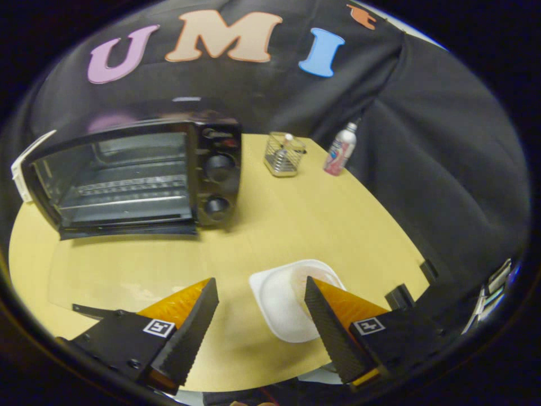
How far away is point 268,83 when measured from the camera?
53.2 cm

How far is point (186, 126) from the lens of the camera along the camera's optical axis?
0.165m

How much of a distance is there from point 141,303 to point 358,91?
1070 millimetres

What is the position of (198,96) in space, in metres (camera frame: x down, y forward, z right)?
(-0.424, 0.497, -0.241)

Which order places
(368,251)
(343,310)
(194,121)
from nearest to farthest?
(343,310) → (194,121) → (368,251)

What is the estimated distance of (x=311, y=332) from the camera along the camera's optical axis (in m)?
0.185

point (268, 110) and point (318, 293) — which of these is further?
point (268, 110)

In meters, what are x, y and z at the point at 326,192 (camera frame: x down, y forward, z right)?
(-0.035, 0.481, 0.149)

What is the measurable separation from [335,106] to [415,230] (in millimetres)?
762

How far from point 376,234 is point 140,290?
48.4 cm

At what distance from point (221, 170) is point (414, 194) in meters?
0.859

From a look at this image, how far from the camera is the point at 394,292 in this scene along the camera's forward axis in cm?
24.2

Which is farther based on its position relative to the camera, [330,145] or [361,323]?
[330,145]

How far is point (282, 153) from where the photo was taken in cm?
45.3

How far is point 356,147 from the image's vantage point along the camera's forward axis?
889 millimetres

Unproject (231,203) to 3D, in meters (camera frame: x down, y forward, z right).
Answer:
(0.000, 0.272, -0.058)

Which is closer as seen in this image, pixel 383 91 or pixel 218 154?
pixel 218 154

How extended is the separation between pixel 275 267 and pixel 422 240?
83.1 cm

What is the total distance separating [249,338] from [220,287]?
0.303ft

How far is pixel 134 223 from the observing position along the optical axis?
22.7 centimetres

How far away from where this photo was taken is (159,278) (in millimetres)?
210

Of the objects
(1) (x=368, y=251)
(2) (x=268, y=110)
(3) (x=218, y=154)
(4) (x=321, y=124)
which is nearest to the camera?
(3) (x=218, y=154)

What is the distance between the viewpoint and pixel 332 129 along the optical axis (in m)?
0.784
